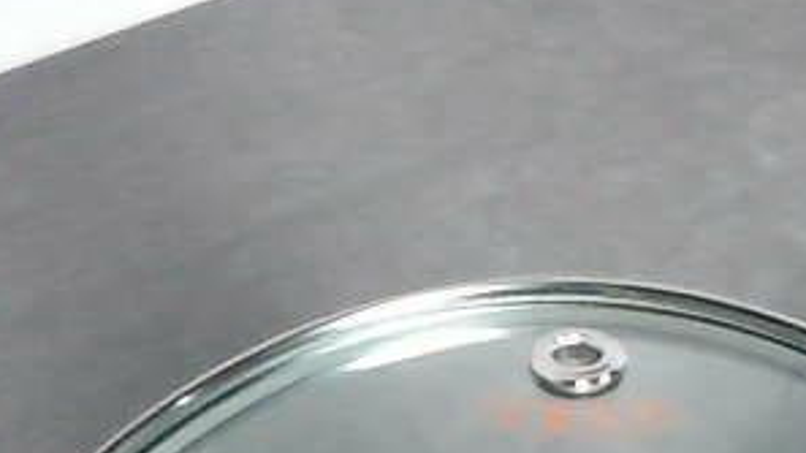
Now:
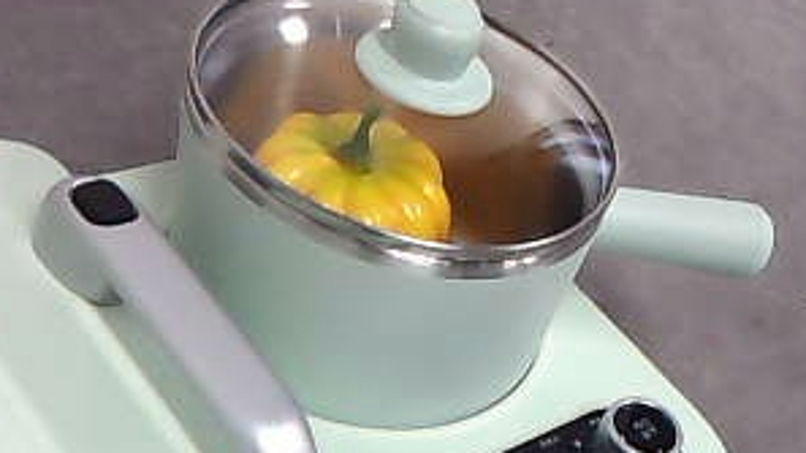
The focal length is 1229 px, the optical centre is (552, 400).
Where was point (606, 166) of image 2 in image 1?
out of view
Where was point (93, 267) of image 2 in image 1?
out of view
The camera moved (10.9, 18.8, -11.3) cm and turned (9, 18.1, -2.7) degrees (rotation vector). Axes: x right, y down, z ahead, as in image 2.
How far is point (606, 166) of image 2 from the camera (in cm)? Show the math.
Match in image 1: out of view, so can't triangulate
Estimated depth: about 45.4 cm
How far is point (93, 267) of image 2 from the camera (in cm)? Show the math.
Match in image 1: out of view, so can't triangulate
Estimated depth: about 38.5 cm
